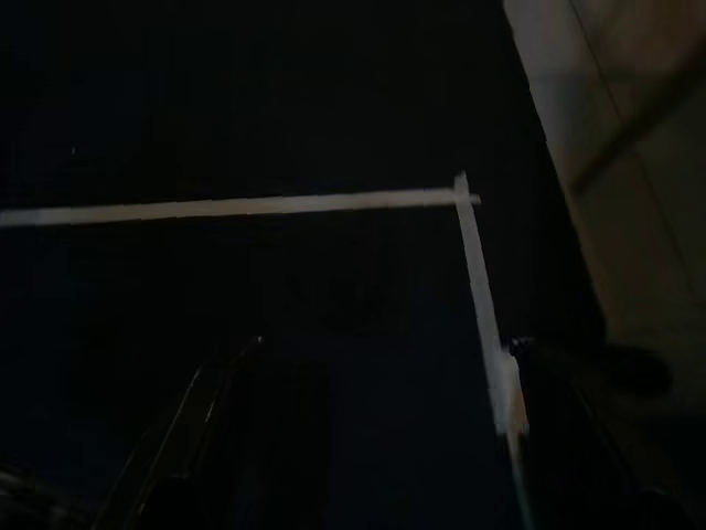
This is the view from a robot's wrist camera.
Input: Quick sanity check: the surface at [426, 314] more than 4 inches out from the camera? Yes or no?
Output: yes
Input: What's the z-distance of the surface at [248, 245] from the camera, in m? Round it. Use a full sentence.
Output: In this image, the depth of the surface at [248, 245] is roughly 0.18 metres.
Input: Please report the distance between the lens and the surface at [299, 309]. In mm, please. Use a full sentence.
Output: The surface at [299, 309] sits 167 millimetres from the camera.
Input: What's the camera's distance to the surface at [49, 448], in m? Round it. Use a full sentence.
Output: Looking through the camera, the surface at [49, 448] is about 0.16 metres away.
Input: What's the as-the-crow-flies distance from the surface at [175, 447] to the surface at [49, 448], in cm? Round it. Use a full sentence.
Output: The distance separating the surface at [175, 447] and the surface at [49, 448] is roughly 13 centimetres.
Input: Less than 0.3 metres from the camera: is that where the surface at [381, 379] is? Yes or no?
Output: yes
